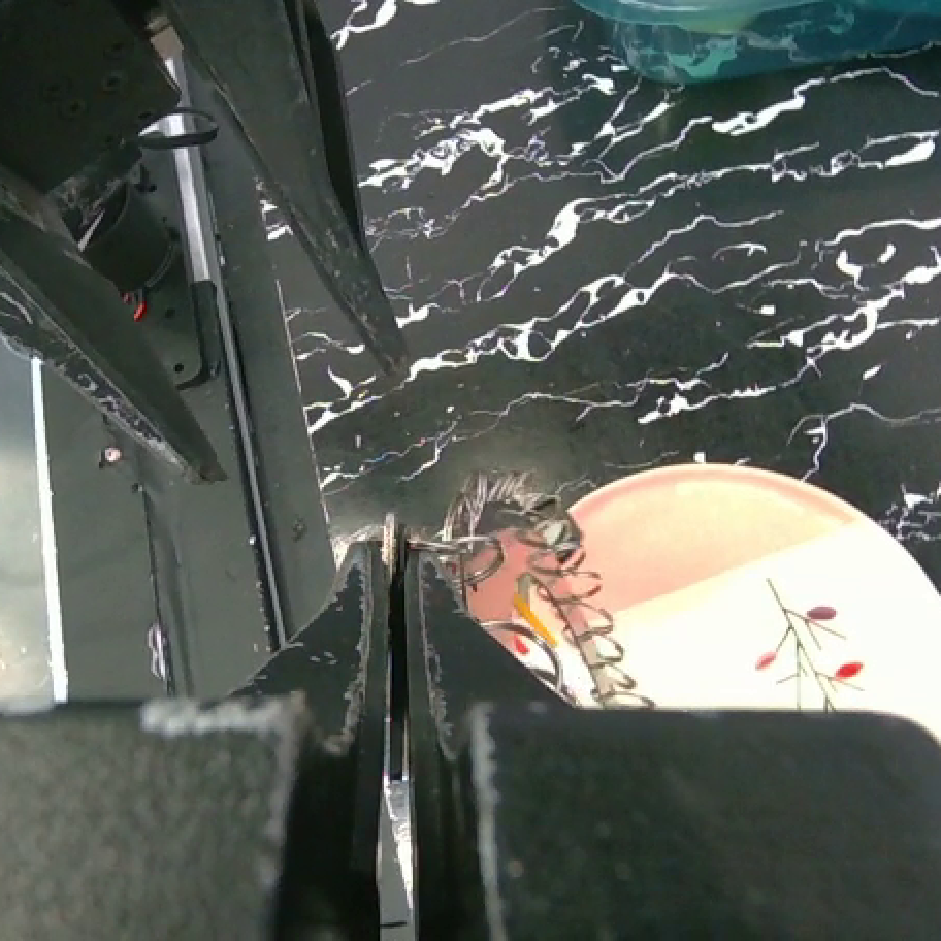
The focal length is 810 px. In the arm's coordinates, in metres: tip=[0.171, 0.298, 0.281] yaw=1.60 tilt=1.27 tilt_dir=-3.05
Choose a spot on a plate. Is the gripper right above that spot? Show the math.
Plate: pixel (754, 591)
Going straight down, the gripper lands at: (396, 559)
Error right in the image ~ 0.112 m
Error up in the image ~ 0.043 m (measured parallel to the ground, though from here the point appears below the landing spot)
Image right, in the arm's axes = (cos(yaw), sin(yaw)) = (cos(1.60), sin(1.60)) = (-0.029, 1.000)
Image up, in the arm's axes = (-sin(yaw), cos(yaw)) = (-1.000, -0.029)
Move = error right * image right + error up * image up = 0.112 * (-0.029, 1.000) + 0.043 * (-1.000, -0.029) = (-0.046, 0.111) m
Target = tip + move = (0.171, 0.298) + (-0.046, 0.111) = (0.125, 0.409) m
Distance to move = sqrt((-0.046)**2 + 0.111**2) = 0.120 m
Lined up (within 0.02 m)? 0.120 >= 0.02, so no
